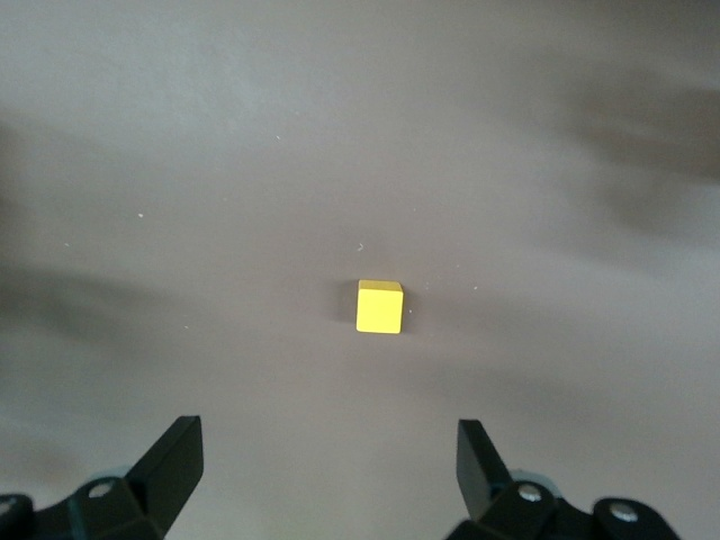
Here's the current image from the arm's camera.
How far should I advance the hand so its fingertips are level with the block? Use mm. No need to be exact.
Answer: 321
